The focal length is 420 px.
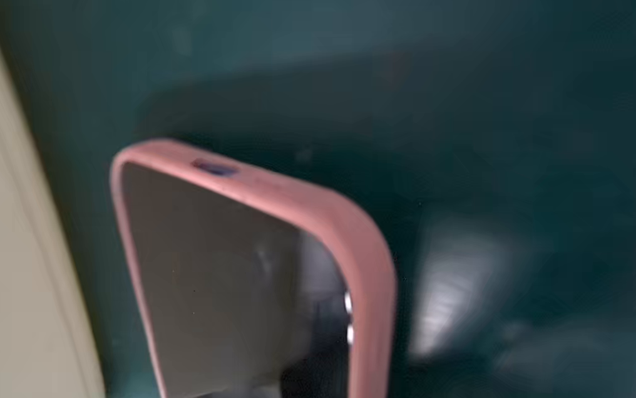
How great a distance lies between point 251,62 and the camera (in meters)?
0.082

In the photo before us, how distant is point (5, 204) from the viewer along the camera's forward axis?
0.104m

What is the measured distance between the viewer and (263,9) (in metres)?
0.078

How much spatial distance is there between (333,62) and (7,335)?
0.106m

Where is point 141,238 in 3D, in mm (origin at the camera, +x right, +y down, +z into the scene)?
(-42, 9, 96)

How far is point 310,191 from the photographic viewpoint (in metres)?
0.076

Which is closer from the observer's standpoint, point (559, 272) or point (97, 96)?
point (559, 272)

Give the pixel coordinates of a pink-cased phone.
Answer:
(243, 294)

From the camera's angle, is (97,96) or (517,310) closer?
(517,310)

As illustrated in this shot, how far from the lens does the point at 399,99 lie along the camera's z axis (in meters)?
0.074

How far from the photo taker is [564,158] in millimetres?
68

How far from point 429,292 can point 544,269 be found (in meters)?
0.020

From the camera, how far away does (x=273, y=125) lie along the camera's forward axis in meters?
0.085

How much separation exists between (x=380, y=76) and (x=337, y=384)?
5.2cm

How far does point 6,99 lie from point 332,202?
0.093 meters

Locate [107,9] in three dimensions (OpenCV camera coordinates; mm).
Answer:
(-46, -38, 91)

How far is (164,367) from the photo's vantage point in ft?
0.364

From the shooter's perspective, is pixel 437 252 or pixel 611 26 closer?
pixel 611 26
